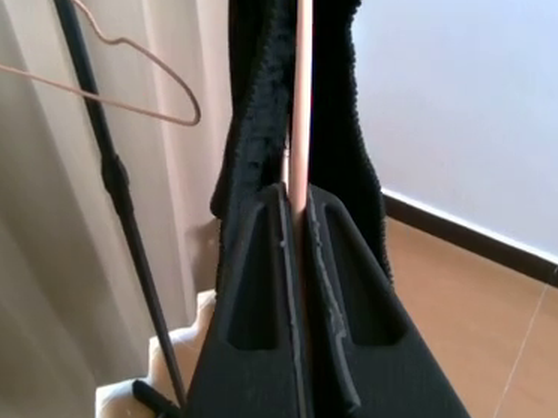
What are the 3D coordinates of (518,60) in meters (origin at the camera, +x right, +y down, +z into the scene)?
(0.587, -0.364, 1.227)

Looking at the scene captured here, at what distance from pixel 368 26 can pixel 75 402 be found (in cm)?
125.8

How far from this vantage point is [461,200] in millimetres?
1544

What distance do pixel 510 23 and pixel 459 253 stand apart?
74.3cm

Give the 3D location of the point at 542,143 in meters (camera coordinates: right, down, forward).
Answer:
(0.688, -0.172, 1.305)

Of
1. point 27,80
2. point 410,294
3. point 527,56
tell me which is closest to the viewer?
point 27,80

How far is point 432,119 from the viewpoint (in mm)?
1446

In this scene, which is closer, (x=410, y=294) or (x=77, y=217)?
(x=77, y=217)

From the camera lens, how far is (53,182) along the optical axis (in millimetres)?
875

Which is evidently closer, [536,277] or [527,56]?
[527,56]

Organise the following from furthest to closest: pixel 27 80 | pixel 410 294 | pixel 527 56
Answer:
pixel 410 294, pixel 527 56, pixel 27 80

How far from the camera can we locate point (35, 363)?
3.254 feet

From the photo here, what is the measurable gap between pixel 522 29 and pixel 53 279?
121.2 centimetres

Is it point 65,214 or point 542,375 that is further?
point 542,375

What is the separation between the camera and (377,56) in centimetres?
143.4

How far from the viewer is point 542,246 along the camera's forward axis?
147.4 cm

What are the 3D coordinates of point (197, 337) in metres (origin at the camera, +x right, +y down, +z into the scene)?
(-0.242, 0.384, 1.434)

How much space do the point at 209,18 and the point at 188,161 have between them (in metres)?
0.323

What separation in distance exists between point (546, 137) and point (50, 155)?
3.894ft

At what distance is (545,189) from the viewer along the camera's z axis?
137.3cm

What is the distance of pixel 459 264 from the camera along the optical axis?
160.5 cm

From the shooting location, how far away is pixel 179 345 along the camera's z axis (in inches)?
55.82

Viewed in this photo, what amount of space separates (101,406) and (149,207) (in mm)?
596
